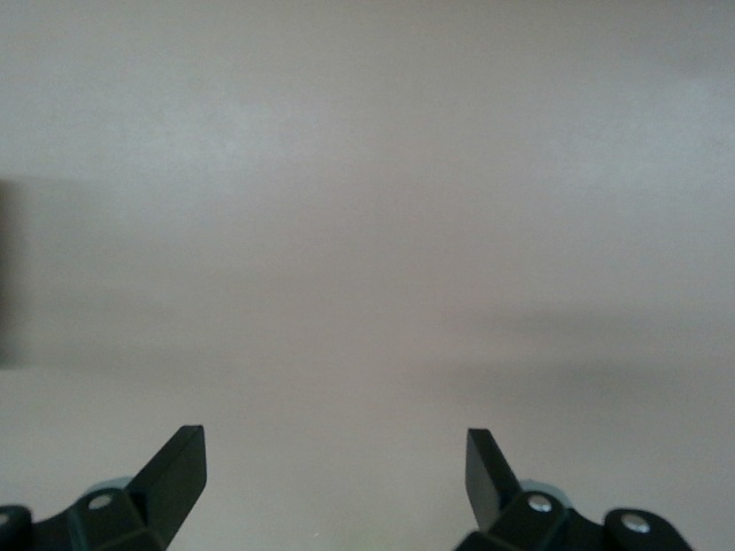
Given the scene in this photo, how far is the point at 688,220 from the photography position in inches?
20.88

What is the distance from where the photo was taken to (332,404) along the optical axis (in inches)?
23.05

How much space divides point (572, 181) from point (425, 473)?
0.419 m

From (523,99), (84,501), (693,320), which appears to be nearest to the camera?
(84,501)

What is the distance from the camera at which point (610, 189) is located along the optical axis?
1.733ft

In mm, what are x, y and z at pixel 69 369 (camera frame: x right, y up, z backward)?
(-404, -123, -591)

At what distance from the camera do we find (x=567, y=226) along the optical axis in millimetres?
537

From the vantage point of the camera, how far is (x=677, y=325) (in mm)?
551

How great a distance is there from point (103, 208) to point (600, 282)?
2.055 ft

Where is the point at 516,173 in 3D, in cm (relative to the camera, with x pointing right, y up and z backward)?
(17.4, 12.4, -52.9)

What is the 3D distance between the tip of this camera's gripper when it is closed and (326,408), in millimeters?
440

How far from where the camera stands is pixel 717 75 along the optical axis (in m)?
0.503

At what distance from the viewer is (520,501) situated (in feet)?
0.348

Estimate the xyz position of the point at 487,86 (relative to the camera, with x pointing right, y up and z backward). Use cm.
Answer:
(13.6, 22.2, -51.5)

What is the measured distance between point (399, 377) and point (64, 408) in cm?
45.7

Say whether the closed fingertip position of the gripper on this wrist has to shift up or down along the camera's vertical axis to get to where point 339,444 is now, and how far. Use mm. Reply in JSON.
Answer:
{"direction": "down", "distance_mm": 165}

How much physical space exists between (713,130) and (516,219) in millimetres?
246

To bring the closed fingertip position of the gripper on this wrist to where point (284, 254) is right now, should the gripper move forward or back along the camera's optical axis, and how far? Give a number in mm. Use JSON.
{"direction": "forward", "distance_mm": 392}

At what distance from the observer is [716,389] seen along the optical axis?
563 millimetres

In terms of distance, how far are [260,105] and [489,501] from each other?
1.687 feet

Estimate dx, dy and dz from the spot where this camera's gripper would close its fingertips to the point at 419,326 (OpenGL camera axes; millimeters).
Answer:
(73, -3, -400)

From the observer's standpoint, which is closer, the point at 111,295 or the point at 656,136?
the point at 656,136

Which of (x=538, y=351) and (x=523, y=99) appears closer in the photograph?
(x=523, y=99)

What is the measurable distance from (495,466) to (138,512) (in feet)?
0.306

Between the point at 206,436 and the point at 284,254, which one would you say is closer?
the point at 284,254

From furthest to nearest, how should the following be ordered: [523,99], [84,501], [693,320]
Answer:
[693,320] > [523,99] > [84,501]

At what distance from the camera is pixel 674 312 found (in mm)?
549
